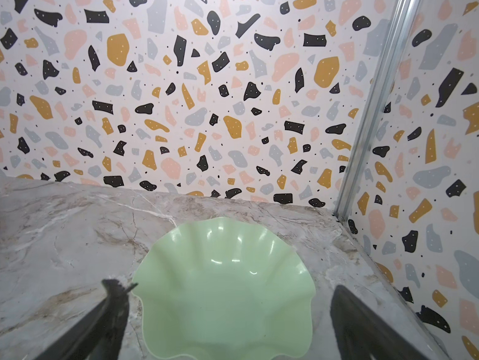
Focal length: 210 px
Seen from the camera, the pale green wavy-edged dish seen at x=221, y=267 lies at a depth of 0.344 m.
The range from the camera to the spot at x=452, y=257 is 0.340 m.
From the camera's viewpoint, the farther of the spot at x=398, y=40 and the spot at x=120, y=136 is the spot at x=120, y=136.
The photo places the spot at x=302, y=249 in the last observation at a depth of 0.426 m.
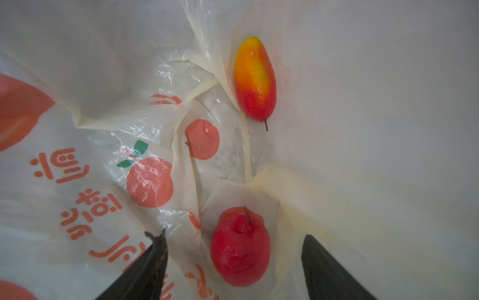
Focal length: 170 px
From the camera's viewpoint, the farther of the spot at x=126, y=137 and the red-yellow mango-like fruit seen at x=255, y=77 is the red-yellow mango-like fruit seen at x=255, y=77.
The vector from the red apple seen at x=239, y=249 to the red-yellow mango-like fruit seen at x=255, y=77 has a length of 0.167 m.
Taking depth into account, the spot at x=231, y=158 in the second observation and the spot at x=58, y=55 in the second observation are 0.176 m apart.
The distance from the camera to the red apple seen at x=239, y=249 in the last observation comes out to 0.164 m.
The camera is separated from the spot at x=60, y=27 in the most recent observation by 0.140 m.
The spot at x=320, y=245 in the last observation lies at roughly 0.083 m from the camera.
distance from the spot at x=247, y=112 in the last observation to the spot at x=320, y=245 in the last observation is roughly 0.149 m
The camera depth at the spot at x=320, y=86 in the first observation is 0.511 m.
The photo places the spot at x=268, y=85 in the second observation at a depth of 0.191 m.
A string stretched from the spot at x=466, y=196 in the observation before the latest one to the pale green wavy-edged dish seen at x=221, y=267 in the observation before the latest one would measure 0.392 m.
